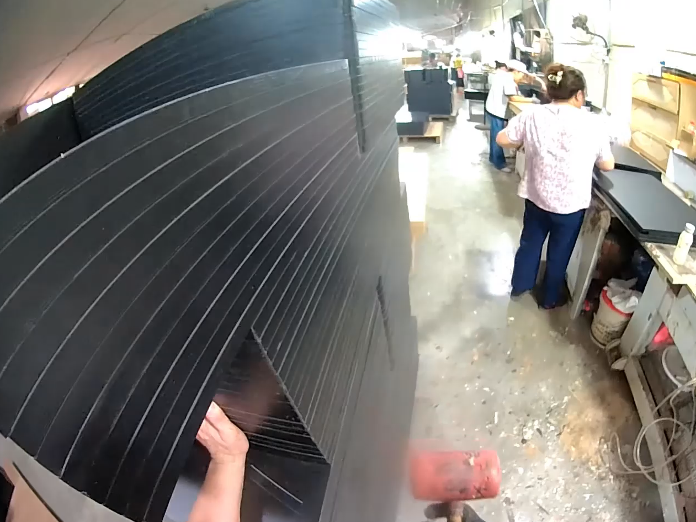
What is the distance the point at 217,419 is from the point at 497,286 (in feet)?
6.562

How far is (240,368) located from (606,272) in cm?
211.8

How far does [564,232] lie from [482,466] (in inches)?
63.88

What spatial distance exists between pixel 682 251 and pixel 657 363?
0.705 m

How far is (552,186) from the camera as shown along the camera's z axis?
1379mm

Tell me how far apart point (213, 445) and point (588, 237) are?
6.042 feet

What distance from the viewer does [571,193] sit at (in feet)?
4.437

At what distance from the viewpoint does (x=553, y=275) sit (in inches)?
66.98

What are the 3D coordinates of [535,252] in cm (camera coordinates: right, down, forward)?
(106.6, -6.0, 173.4)

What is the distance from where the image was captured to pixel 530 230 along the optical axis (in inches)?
65.17

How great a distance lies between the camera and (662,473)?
2.433 ft

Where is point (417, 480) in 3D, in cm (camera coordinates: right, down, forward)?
(7.0, 24.8, 31.9)

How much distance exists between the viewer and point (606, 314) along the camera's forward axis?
140.1 centimetres

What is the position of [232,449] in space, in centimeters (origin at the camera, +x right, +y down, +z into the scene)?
(-15.7, 23.3, 36.6)

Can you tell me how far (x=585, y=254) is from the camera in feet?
5.015

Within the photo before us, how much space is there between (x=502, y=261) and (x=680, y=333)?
4.700 ft

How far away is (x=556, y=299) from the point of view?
5.676 feet

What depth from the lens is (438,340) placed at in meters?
1.802
